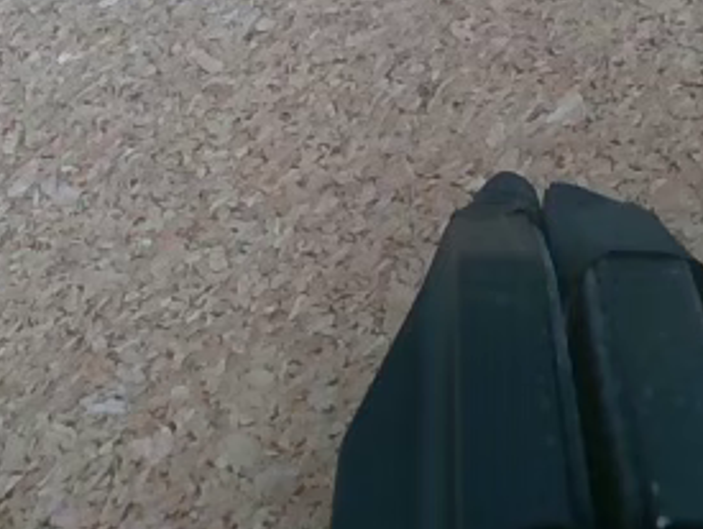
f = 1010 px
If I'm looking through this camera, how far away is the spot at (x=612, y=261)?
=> Roughly 3.1 inches
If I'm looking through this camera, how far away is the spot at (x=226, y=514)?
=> Roughly 3.9 inches
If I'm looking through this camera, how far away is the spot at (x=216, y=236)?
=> Roughly 4.5 inches
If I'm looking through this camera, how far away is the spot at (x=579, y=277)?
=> Roughly 3.1 inches
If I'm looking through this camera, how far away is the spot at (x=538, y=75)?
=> Roughly 4.7 inches
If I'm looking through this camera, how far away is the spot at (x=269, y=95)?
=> Roughly 4.9 inches
